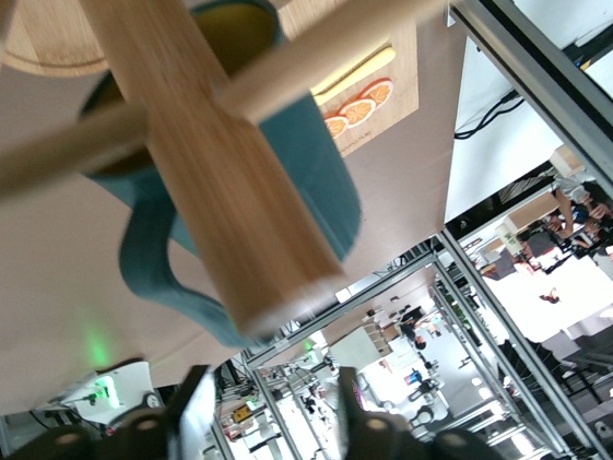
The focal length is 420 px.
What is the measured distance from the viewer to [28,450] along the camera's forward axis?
0.327ft

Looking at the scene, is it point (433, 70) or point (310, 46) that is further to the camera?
point (433, 70)

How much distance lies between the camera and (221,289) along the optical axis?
0.258 feet

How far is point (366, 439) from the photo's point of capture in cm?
10.7

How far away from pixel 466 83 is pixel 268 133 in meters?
0.673

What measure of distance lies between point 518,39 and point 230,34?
0.437 metres

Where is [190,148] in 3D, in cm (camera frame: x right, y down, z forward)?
(-2.3, -1.6, 8.4)

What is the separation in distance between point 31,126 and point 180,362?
1134 mm

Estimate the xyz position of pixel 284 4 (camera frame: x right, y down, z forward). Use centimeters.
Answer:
(-1.9, -19.5, 37.2)

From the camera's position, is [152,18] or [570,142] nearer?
[152,18]

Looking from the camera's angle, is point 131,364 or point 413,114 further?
point 131,364

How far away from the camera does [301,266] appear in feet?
0.248

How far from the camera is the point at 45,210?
1.498 ft

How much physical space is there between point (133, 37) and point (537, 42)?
47.1cm

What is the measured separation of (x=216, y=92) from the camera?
0.290ft

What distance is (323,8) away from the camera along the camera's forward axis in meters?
0.400

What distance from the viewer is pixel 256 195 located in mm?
79
